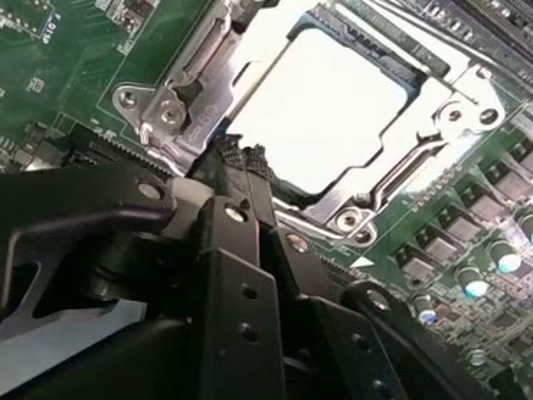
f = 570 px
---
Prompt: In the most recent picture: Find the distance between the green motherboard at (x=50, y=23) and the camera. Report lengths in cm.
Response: 15.4

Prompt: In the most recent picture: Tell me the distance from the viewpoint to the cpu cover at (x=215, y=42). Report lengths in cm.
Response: 15.6

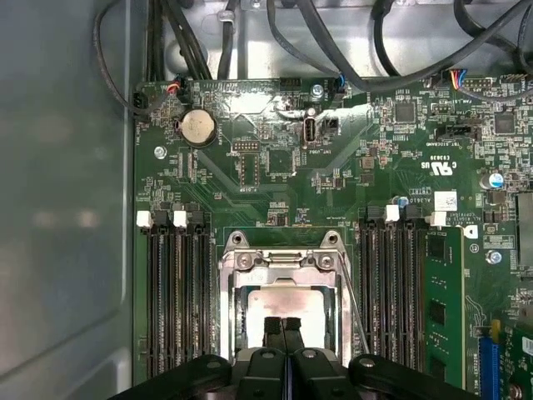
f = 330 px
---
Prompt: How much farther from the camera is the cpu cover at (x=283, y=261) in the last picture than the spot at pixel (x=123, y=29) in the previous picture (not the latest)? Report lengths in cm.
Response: 3.0

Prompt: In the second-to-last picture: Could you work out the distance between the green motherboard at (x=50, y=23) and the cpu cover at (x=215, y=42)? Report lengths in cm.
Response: 4.7

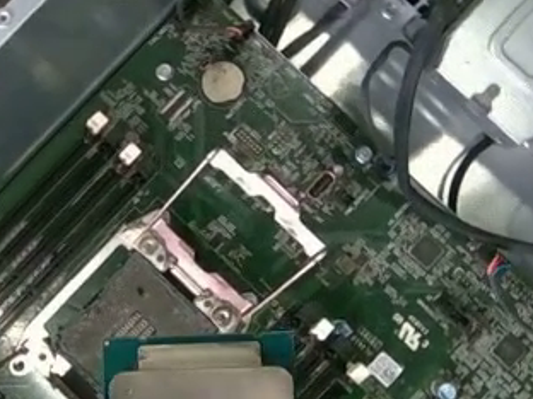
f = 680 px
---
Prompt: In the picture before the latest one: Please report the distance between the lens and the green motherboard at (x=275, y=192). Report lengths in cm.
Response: 19.5

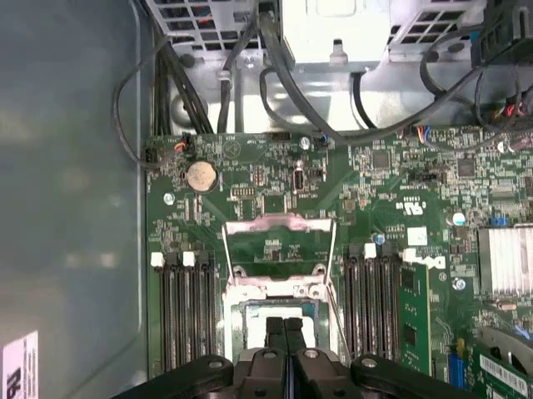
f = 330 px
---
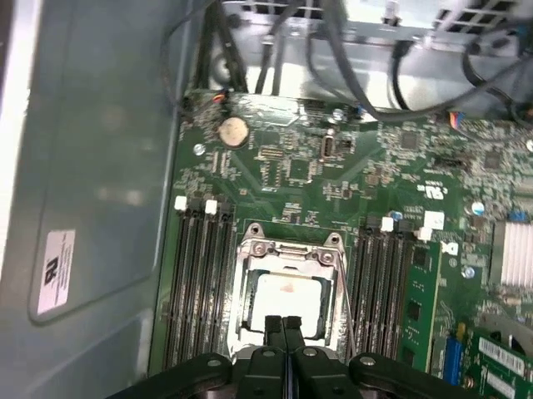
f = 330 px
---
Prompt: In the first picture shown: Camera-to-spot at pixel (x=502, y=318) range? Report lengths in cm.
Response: 23.4

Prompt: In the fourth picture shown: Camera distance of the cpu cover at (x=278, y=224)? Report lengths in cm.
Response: 22.2

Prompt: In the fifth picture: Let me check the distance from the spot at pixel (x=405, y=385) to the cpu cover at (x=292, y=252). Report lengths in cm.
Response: 13.2

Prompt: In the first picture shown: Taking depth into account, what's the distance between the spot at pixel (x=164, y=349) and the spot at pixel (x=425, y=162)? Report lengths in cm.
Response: 12.6

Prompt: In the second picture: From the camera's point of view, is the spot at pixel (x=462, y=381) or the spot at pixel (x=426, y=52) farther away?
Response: spot at pixel (x=426, y=52)

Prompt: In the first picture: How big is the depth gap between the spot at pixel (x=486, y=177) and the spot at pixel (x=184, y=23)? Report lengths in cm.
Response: 3.7

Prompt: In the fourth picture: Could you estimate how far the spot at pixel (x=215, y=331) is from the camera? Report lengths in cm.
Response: 22.1

